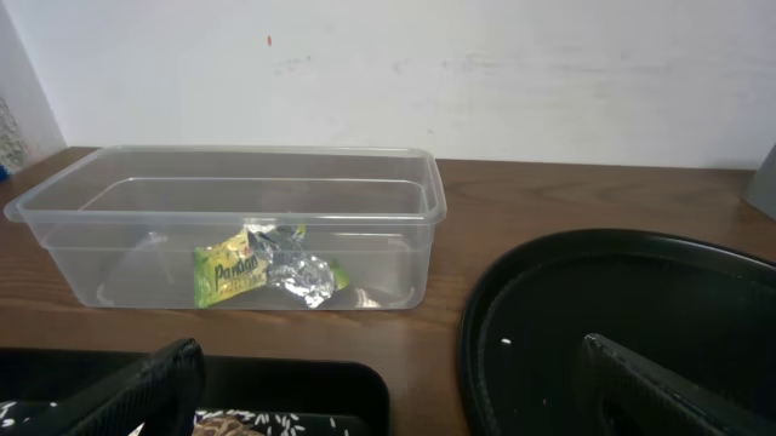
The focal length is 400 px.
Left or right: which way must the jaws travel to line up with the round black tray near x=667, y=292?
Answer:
right
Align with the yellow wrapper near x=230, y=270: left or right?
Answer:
left
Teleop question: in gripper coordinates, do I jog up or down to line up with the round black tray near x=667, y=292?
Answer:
down
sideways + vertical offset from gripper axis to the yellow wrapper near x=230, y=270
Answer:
12cm to the left; 10cm down
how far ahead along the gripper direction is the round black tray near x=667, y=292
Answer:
about 22cm
